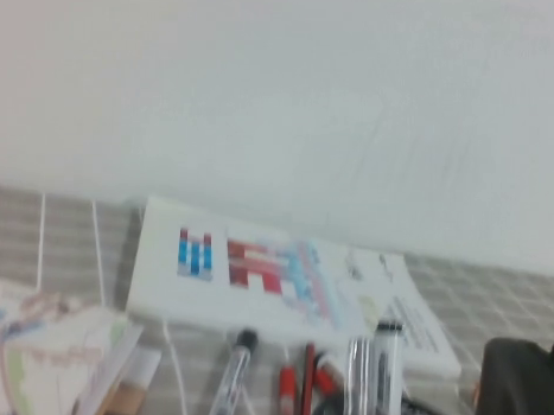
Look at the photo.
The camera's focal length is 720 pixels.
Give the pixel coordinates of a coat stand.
I don't see any coat stand in this image.
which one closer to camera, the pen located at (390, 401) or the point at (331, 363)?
the pen located at (390, 401)
